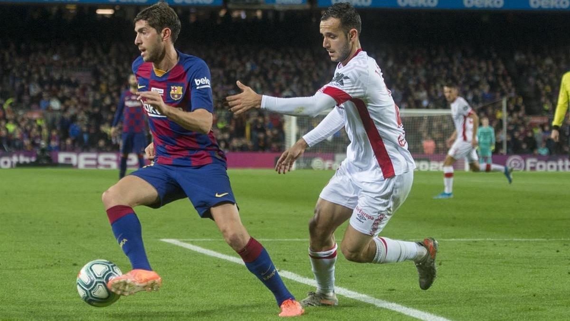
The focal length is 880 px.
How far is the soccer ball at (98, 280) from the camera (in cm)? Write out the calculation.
Edges: (99, 259), (99, 307)
Physical size ≈ 28.3 cm
Size in pixels = 307 - 259 = 48 px
Distance = focal length * physical size / size in pixels = 880 * 28.3 / 48 = 518.8 cm
